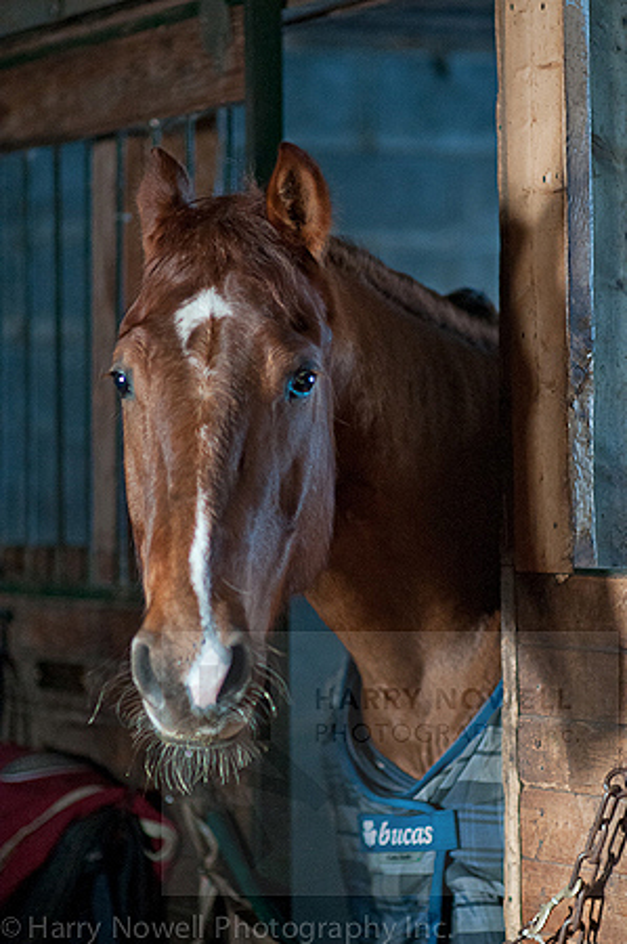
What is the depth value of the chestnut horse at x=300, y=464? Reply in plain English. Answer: 5.1 feet, roughly.
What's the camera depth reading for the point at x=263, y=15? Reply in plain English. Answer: Its depth is about 6.5 feet.
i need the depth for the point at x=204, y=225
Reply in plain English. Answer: The depth is 5.3 feet.
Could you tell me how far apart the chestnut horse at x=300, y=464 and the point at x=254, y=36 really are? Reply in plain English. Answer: 2.5 feet or so.
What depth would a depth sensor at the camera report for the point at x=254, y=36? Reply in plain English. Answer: 6.5 feet from the camera.
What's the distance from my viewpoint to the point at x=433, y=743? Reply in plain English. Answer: About 6.0 feet from the camera.
